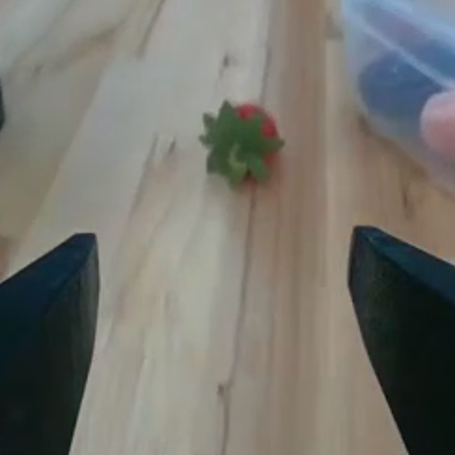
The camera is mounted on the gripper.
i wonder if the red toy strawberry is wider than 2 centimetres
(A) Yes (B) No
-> (A)
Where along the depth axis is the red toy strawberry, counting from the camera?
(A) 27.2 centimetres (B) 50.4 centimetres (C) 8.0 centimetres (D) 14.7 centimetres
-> (A)
